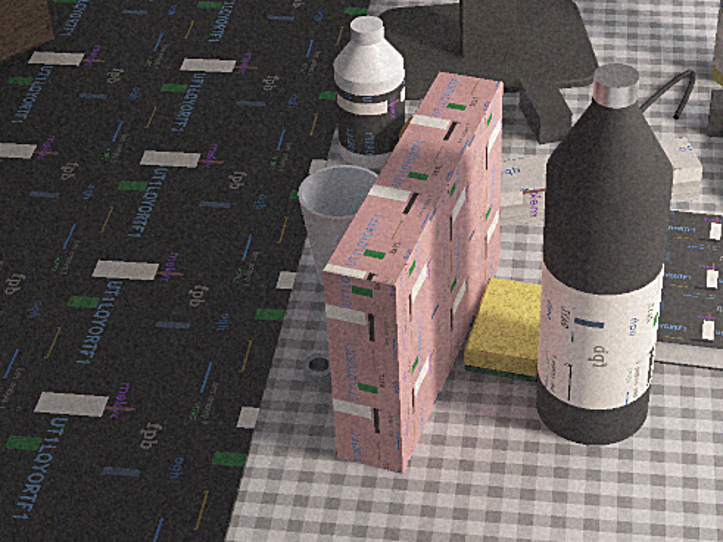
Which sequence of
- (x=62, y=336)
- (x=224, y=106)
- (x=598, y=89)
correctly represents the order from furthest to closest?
1. (x=224, y=106)
2. (x=62, y=336)
3. (x=598, y=89)

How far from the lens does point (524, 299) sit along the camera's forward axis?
4.159ft

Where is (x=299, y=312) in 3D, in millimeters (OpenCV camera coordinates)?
(-53, 36, 1304)

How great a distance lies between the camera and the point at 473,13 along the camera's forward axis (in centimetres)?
154.0

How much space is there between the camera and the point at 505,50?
61.88 inches

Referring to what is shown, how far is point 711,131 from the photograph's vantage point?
4.811 ft

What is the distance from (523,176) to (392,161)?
262 millimetres

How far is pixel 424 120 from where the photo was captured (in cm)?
118.1

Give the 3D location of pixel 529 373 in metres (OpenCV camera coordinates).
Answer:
(0.135, 0.082, 1.222)

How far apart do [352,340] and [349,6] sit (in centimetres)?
190.0

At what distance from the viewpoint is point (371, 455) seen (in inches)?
45.64

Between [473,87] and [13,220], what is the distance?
1.39 metres

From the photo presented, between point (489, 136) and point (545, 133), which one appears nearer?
point (489, 136)

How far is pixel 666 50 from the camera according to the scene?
1.59 meters

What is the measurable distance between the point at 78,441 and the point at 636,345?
3.727ft

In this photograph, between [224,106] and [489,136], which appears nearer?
[489,136]

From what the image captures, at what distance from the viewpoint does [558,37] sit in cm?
159.9

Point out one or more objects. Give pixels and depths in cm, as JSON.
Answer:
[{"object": "block", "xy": [545, 109], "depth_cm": 146.4}, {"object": "nut", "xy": [315, 376], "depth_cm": 122.6}]
